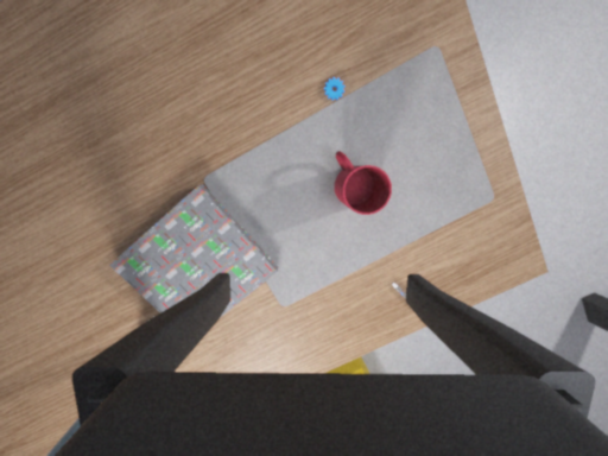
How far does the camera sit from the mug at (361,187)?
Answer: 521 millimetres.
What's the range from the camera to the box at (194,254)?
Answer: 516 millimetres.
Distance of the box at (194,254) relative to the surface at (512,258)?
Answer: 657 millimetres.
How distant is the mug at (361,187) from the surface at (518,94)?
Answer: 1334 millimetres.
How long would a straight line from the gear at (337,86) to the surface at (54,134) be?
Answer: 522 millimetres.
